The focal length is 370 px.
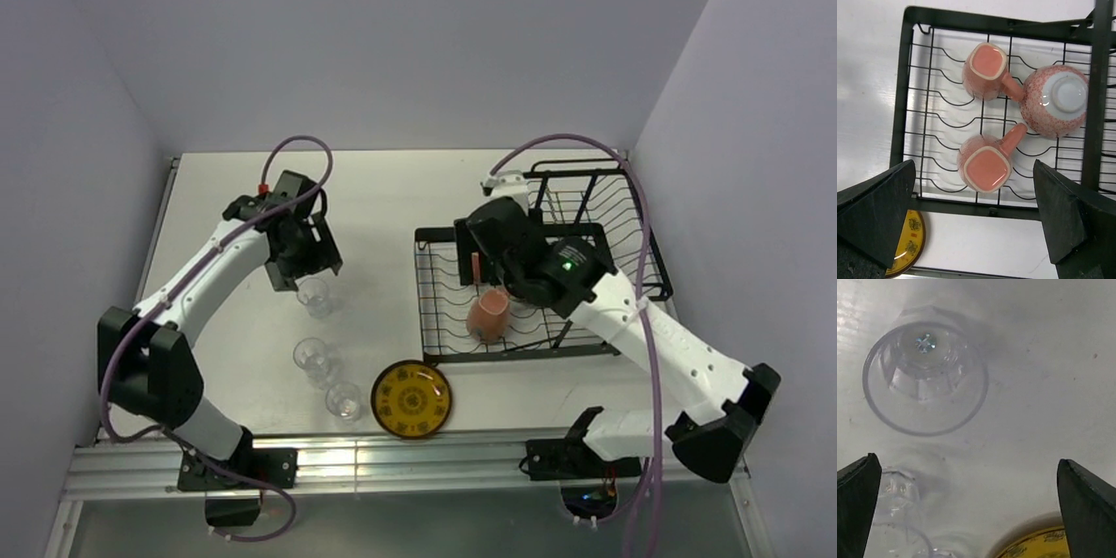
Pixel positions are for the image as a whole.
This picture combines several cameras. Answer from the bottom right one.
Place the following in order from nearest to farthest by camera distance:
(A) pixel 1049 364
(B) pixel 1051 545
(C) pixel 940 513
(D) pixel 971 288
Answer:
(D) pixel 971 288 < (A) pixel 1049 364 < (C) pixel 940 513 < (B) pixel 1051 545

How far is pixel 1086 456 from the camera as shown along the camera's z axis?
320mm

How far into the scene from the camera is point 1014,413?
0.949 feet

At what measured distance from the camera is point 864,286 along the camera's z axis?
0.228 meters

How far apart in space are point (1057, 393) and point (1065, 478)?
0.525 ft

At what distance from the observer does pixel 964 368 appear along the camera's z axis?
0.265m

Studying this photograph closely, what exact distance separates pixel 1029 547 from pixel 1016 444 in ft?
0.400

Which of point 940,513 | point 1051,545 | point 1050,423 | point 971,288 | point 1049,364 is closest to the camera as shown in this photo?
point 971,288

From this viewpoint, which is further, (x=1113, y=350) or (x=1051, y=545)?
(x=1051, y=545)

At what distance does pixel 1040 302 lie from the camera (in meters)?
0.249

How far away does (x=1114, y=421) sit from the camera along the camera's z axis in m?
0.306

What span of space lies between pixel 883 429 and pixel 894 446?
0.67 inches

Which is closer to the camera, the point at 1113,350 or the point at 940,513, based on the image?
the point at 1113,350

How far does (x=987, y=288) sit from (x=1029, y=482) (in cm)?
17.0

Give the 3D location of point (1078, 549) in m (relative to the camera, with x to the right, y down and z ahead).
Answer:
(0.032, 0.041, 0.115)

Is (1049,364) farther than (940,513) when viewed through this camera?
No

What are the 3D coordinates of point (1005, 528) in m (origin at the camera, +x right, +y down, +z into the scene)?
(0.028, 0.105, 0.350)

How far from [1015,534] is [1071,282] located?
0.764 ft

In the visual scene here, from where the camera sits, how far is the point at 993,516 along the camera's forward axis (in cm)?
34.0

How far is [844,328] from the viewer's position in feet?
0.784

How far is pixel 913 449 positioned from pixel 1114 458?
177 millimetres

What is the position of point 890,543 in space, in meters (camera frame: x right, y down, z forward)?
(-0.079, 0.115, 0.338)

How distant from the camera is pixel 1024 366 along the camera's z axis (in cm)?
27.1
